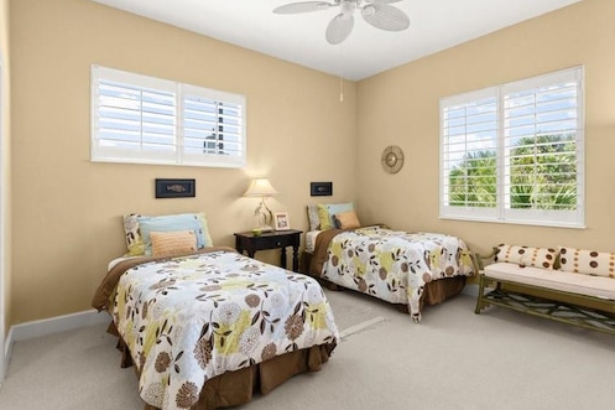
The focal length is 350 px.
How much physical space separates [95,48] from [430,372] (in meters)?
4.15

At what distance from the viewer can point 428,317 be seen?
3.52m

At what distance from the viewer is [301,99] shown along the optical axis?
16.9ft

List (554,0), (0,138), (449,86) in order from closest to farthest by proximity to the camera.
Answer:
1. (0,138)
2. (554,0)
3. (449,86)

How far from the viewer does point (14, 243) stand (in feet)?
10.9

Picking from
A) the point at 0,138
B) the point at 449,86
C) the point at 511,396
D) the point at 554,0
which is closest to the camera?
the point at 511,396

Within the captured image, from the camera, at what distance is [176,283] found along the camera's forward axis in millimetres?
2496

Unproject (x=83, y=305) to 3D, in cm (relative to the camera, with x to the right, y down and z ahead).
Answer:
(-210, 94, 361)

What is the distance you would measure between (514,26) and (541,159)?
153 cm

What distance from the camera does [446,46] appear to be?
4277 mm

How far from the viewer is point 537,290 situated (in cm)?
333

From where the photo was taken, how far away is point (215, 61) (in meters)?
4.34

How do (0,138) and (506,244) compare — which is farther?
(506,244)

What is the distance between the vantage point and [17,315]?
3341mm

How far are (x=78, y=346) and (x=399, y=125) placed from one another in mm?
4438

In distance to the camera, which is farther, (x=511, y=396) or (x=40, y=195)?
(x=40, y=195)

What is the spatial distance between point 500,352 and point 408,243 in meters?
1.35

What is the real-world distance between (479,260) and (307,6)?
10.0 feet

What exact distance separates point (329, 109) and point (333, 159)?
0.78 meters

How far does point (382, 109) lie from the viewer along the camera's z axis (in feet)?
17.5

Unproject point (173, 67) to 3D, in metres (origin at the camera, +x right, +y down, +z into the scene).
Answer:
(-1.47, -1.54, 4.04)

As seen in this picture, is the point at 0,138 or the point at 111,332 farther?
the point at 111,332

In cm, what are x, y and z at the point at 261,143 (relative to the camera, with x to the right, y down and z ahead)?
(-59, -84, 476)
